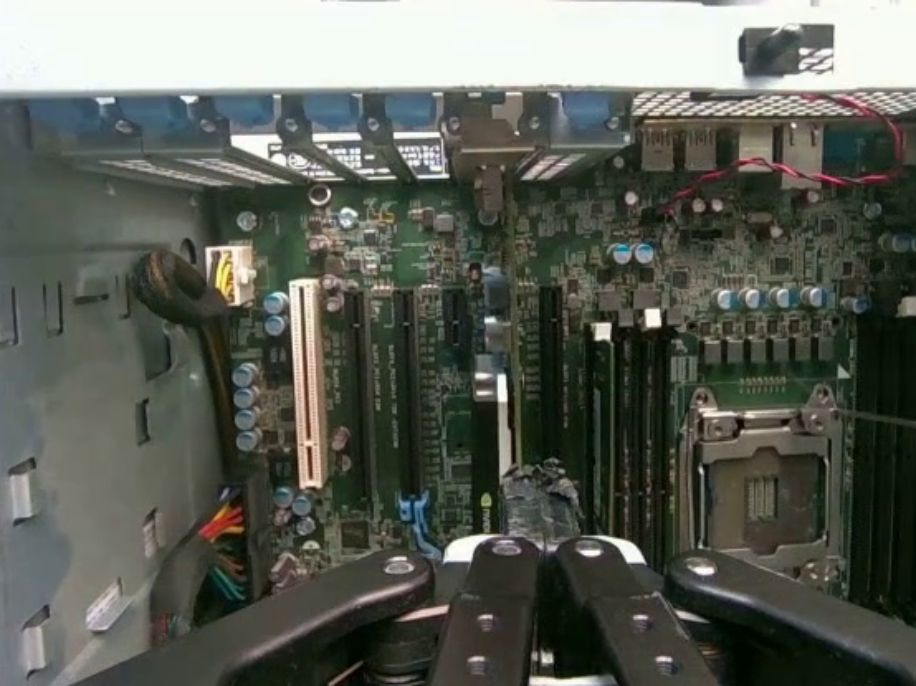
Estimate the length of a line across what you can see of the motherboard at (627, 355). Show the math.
Actual size ≈ 27.3 cm
Opposite edges: (232, 350), (855, 358)
Size in pixels = √((855 - 232)² + (358 - 350)²) = 623 px
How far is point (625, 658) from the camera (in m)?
0.076
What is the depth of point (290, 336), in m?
0.271
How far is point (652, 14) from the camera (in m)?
0.126
